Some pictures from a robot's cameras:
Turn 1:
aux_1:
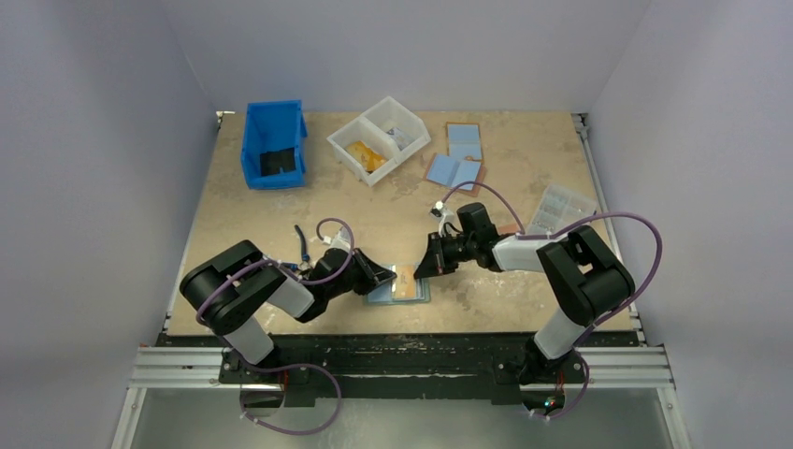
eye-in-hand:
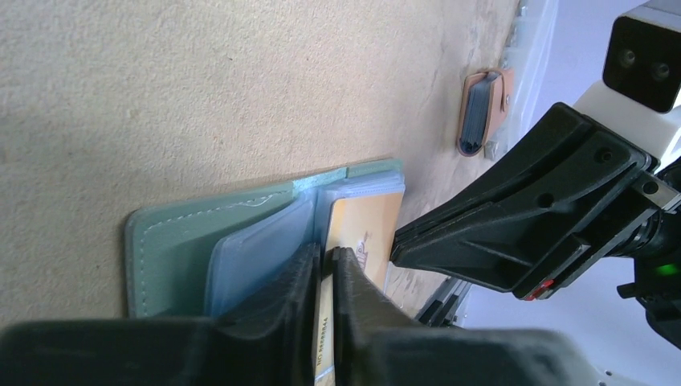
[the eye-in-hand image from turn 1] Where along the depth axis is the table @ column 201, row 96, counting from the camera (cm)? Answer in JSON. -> {"estimate_cm": 9.2}
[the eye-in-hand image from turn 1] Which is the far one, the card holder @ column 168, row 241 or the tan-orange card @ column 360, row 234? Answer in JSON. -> {"estimate": "tan-orange card"}
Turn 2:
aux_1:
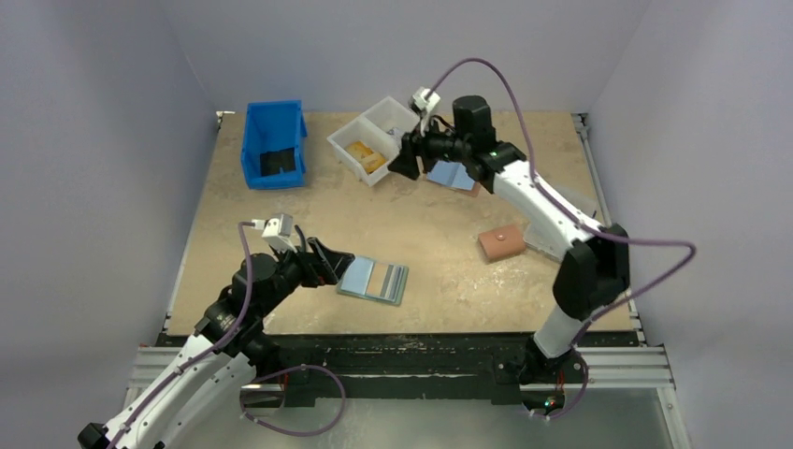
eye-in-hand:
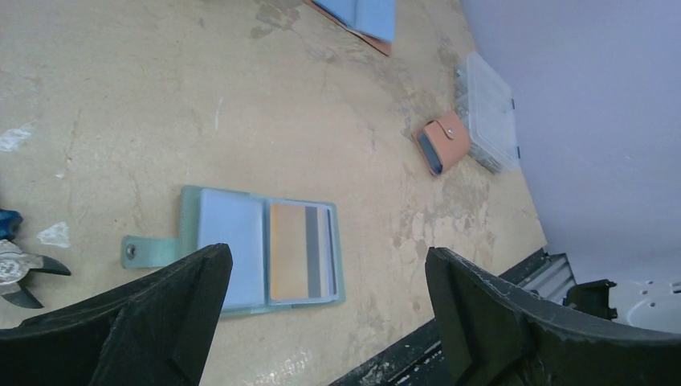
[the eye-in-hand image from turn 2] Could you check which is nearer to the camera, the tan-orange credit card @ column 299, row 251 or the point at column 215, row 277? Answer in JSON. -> {"estimate": "point at column 215, row 277"}
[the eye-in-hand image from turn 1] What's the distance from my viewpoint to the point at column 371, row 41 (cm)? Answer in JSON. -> {"estimate_cm": 16.1}
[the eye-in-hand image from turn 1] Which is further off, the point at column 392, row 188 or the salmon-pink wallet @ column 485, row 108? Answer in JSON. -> {"estimate": "salmon-pink wallet @ column 485, row 108"}
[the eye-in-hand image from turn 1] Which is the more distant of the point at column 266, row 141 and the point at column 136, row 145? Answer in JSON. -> {"estimate": "point at column 266, row 141"}
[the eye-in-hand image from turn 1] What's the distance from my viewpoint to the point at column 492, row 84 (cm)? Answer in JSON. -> {"estimate_cm": 30.7}
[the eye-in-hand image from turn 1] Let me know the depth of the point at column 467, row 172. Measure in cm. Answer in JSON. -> {"estimate_cm": 43.7}
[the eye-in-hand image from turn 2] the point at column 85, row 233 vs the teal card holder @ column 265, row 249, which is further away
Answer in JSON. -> {"estimate": "teal card holder @ column 265, row 249"}
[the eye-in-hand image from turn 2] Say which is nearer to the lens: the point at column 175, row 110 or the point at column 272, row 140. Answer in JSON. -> {"estimate": "point at column 175, row 110"}
